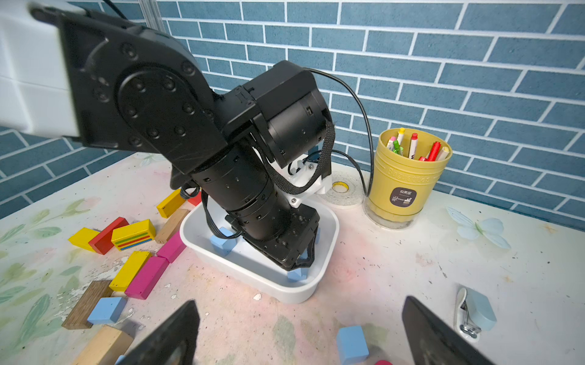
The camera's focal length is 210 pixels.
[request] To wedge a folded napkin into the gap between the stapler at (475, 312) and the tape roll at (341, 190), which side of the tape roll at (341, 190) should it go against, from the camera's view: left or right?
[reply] right
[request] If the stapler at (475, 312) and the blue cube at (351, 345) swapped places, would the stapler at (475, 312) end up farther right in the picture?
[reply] no
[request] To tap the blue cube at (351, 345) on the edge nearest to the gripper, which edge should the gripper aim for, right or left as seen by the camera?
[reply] left
